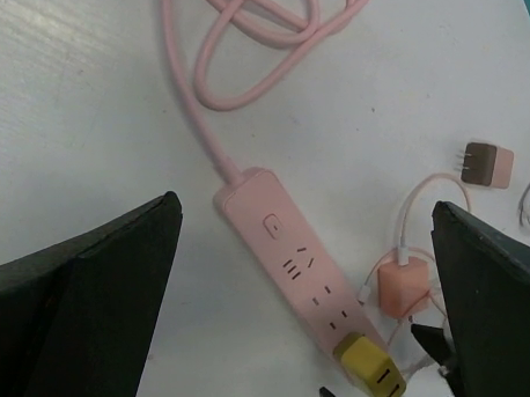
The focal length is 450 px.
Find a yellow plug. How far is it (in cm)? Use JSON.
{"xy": [369, 366], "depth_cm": 32.4}
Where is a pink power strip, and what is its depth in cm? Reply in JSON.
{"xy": [257, 206], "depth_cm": 31.0}
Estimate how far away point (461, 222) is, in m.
0.12
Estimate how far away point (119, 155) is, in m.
0.29
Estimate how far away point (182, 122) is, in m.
0.31
